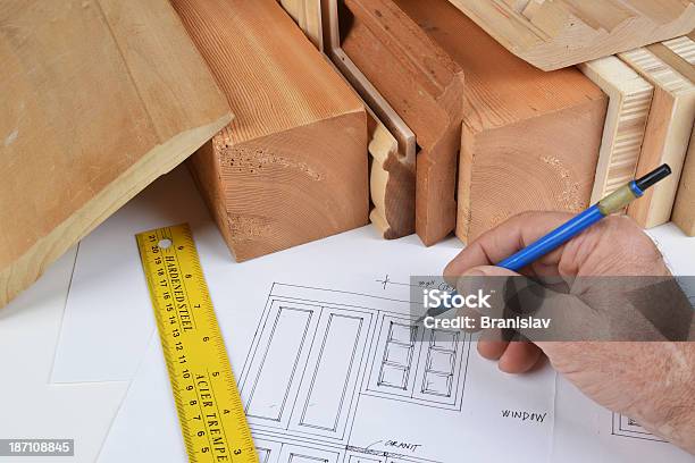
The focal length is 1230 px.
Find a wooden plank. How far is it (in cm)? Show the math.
Pixel: (619, 123)
Edge pixels: (613, 191), (621, 61)
Size in pixels = sqrt((621 - 613)^2 + (191 - 61)^2) = 130 px
True size: about 7.4 cm
Distance = focal length * true size / size in pixels = 1230 * 7.4 / 130 = 70.0 cm
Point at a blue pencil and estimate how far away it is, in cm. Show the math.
Pixel: (575, 226)
Edge pixels: (418, 321), (670, 169)
Size in pixels = sqrt((670 - 418)^2 + (321 - 169)^2) = 294 px
True size: about 14.7 cm
Distance = focal length * true size / size in pixels = 1230 * 14.7 / 294 = 61.5 cm
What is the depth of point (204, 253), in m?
0.738
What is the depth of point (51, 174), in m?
0.696
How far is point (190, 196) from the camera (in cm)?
78.7
